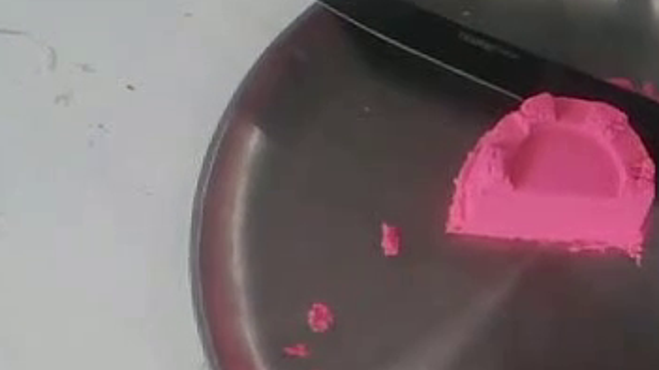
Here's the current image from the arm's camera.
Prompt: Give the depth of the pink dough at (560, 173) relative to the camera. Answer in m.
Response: 0.339

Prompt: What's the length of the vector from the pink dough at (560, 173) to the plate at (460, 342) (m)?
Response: 0.072

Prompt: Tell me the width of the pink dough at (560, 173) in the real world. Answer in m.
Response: 0.070

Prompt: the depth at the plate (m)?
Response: 0.347

